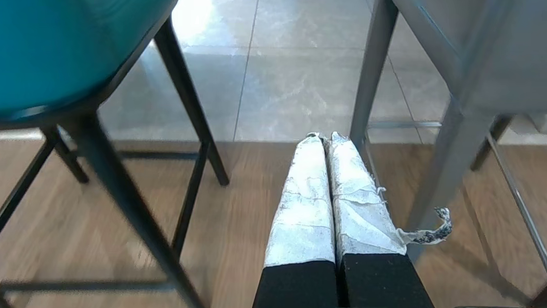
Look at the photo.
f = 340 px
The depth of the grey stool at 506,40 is 0.280 metres.
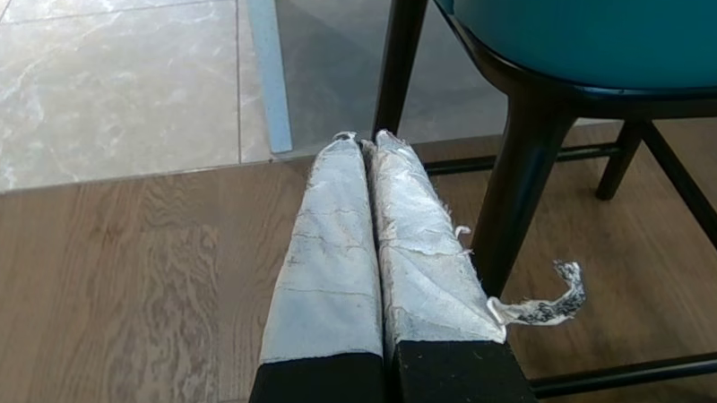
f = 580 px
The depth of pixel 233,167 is 1.056 metres.
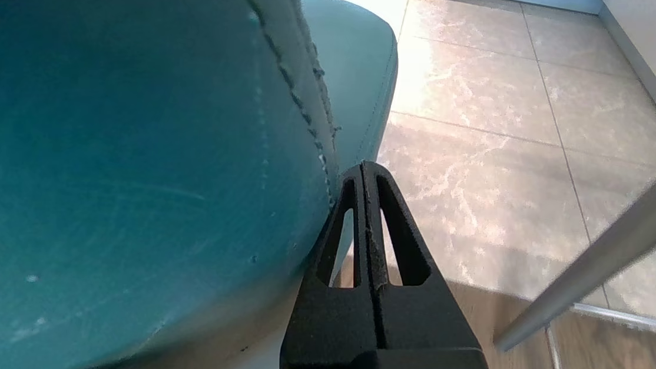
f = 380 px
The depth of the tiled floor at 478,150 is 1.229 metres.
